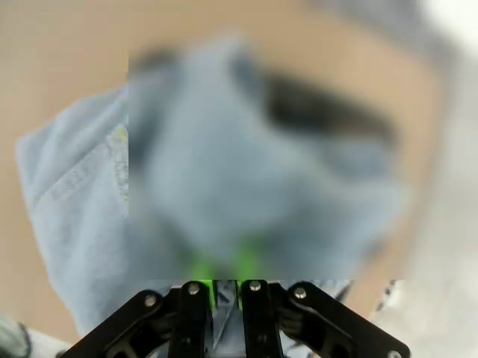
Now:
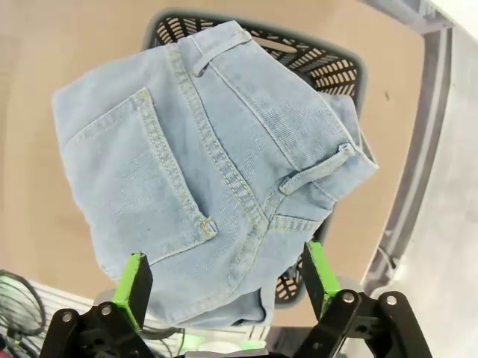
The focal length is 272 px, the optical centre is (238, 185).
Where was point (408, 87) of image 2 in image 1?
[424, 135]
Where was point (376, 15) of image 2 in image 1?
[397, 53]
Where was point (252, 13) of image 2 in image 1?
[259, 47]
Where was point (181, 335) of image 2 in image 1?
out of view
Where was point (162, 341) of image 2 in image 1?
out of view
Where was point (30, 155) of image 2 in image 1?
[7, 199]
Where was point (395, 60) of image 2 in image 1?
[413, 104]
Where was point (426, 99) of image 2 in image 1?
hidden
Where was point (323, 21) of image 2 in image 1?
[340, 59]
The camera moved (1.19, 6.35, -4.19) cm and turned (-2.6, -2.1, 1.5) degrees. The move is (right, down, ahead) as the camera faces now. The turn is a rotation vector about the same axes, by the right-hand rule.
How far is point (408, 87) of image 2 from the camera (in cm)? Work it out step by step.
Same point in image 1: (424, 135)
Lens distortion: too large to triangulate
Estimated depth ≈ 37.6 cm
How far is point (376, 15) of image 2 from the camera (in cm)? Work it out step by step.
Same point in image 1: (397, 53)
Lens distortion: too large to triangulate
Estimated depth ≈ 33.7 cm
